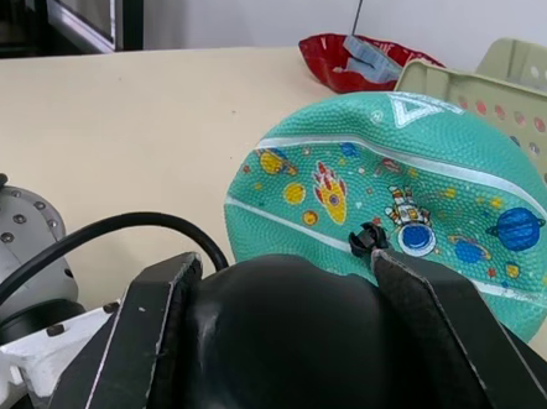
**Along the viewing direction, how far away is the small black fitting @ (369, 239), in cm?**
24.4

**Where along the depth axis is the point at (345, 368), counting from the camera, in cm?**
6.8

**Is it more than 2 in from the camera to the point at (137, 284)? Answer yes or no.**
Yes.

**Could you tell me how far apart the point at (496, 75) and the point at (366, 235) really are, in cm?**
52.4

